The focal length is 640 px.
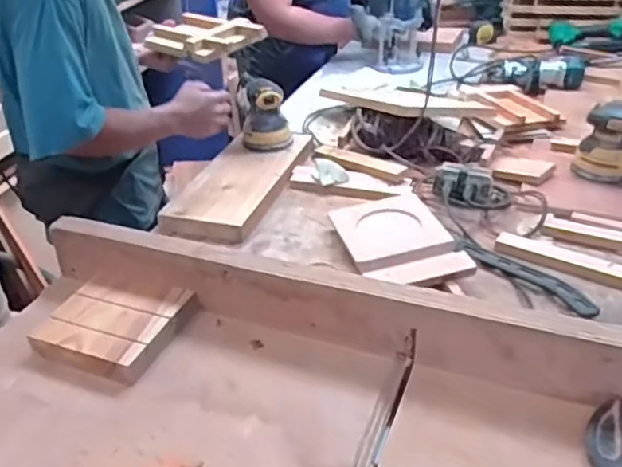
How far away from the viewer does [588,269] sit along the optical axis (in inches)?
41.98

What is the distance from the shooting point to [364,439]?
74.0 centimetres

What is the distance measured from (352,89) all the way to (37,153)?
3.316 ft

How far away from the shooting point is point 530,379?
0.769m

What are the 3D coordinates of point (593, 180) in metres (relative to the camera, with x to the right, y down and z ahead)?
(0.549, -0.103, 1.301)

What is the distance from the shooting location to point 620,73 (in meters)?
1.747

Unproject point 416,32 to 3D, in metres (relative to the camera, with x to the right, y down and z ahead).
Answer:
(0.311, -0.602, 1.956)

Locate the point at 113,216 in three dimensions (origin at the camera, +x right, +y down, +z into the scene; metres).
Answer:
(-0.415, -0.036, 1.309)

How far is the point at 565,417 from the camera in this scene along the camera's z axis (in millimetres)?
760

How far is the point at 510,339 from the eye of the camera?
0.771m

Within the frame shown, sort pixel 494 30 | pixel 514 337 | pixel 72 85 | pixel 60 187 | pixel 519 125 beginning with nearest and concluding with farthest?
pixel 514 337 → pixel 72 85 → pixel 60 187 → pixel 519 125 → pixel 494 30

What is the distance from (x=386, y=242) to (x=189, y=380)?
436mm

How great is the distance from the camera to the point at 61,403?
768mm

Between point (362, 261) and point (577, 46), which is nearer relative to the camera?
point (362, 261)

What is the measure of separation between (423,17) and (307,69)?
40.1 cm

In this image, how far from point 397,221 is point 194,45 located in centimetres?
56.1

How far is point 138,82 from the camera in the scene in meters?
1.269

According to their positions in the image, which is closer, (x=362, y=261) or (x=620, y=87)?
(x=362, y=261)

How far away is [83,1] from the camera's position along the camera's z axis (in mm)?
1038

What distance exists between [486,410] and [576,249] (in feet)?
1.500

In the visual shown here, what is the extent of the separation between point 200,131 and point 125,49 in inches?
9.47

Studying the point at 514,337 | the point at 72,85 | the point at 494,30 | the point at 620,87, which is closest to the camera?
the point at 514,337

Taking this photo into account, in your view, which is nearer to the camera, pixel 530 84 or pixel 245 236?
pixel 245 236
